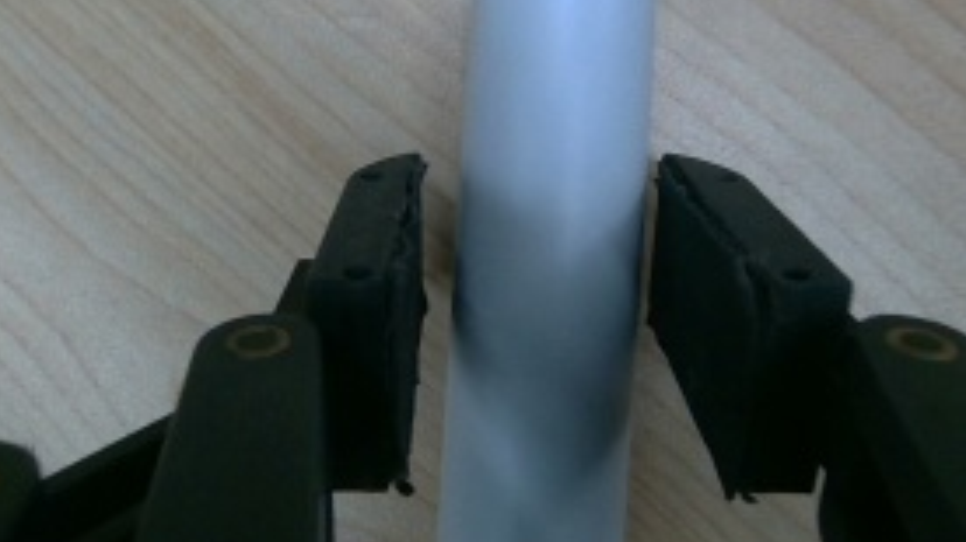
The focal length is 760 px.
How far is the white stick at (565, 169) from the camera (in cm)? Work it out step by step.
True span ≈ 2.0 cm
Edges: (465, 163), (646, 174)
Span in pixels = √((646 - 465)² + (174 - 163)²) = 181 px
Distance = focal length × true span / span in pixels = 760 × 2.0 / 181 = 8.4 cm
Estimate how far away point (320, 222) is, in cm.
11.6
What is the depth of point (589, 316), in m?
0.082
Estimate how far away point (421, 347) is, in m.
0.102
